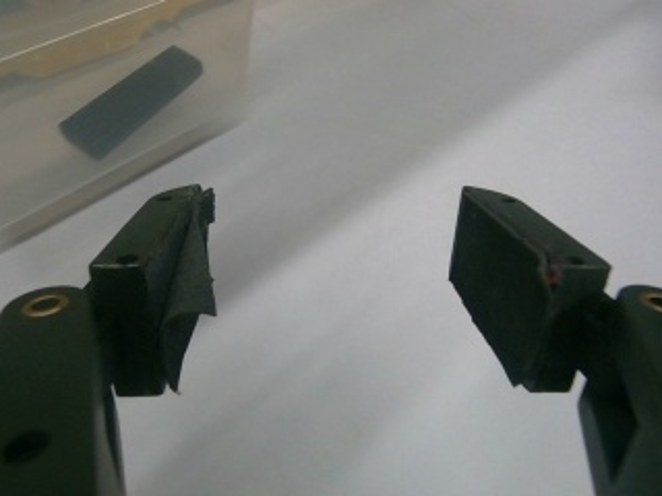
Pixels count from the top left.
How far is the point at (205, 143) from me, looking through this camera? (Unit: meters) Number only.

0.203

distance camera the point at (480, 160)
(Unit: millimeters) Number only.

233

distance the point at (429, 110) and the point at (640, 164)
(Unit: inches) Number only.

4.8

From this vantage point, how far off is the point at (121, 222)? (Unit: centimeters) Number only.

17.5

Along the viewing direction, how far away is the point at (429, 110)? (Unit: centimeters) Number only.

24.3

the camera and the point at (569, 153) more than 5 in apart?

yes

